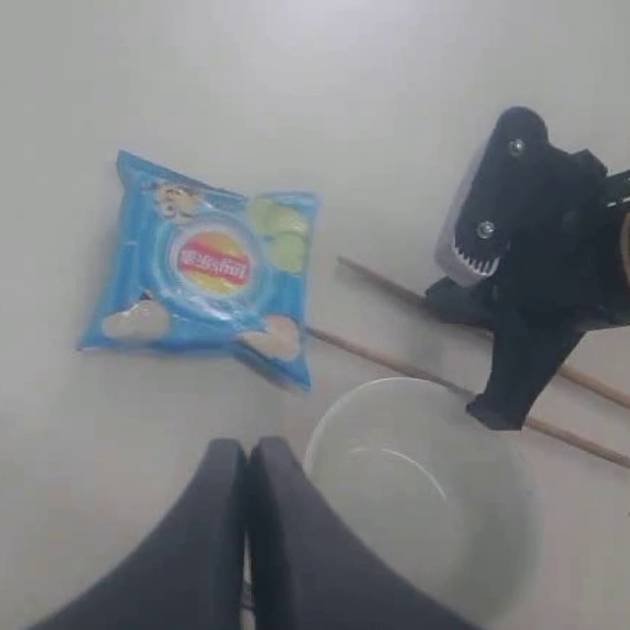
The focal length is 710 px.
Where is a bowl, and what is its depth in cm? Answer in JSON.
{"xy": [422, 492], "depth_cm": 38.9}
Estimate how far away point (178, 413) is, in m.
0.38
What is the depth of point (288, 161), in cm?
47.5
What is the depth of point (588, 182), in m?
0.31
